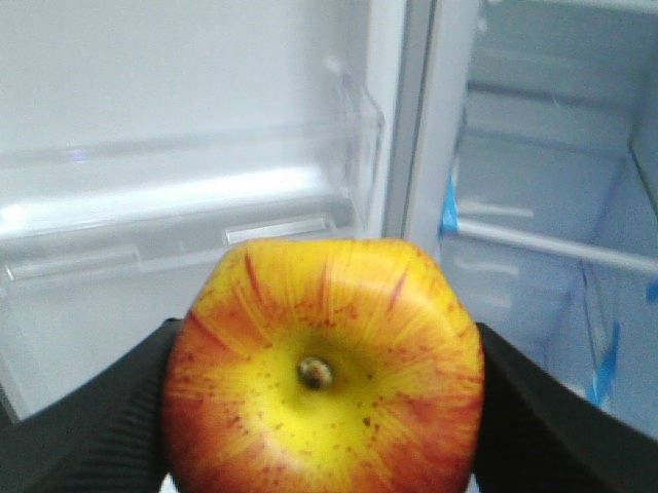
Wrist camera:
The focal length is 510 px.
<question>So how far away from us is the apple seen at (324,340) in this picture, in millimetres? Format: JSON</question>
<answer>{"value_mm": 92}</answer>
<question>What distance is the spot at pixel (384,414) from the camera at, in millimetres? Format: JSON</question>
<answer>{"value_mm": 84}</answer>
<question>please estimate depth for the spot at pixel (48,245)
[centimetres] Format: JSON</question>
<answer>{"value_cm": 35.4}</answer>
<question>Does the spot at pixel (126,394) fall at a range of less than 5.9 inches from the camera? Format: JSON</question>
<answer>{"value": true}</answer>
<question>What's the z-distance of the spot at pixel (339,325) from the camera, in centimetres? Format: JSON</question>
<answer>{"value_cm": 9.2}</answer>
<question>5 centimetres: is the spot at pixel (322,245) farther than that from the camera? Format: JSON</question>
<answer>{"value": true}</answer>
